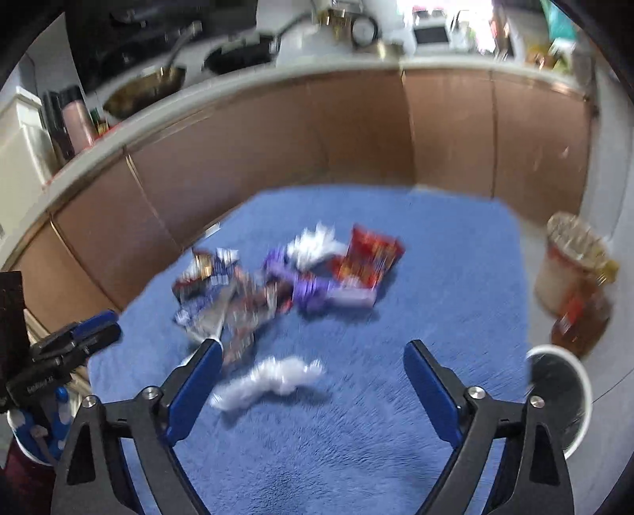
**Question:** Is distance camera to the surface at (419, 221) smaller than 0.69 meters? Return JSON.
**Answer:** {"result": true}

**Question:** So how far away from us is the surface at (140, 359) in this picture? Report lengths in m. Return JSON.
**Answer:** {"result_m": 0.284}

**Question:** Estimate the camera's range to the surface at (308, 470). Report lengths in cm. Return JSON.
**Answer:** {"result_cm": 14.9}

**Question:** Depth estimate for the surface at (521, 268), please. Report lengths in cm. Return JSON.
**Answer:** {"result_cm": 22.2}

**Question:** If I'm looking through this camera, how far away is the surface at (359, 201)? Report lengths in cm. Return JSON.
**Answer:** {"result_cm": 42.3}

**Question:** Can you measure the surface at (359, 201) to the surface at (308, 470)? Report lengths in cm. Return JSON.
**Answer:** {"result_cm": 40.8}

